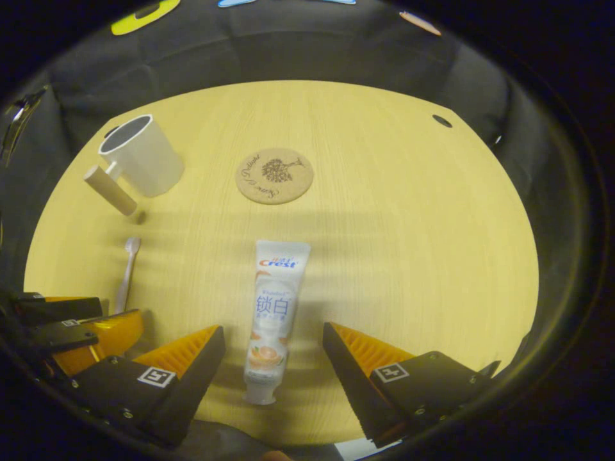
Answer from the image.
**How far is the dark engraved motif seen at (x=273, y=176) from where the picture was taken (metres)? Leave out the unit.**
0.225

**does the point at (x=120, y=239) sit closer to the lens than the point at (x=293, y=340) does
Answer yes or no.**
no

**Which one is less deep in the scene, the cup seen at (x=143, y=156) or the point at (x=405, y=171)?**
cup seen at (x=143, y=156)

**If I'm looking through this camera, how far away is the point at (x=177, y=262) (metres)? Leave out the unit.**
0.171

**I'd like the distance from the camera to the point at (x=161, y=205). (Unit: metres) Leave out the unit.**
0.199

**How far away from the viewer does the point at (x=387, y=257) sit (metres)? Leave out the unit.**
0.190

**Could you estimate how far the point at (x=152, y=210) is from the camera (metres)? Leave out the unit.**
0.196

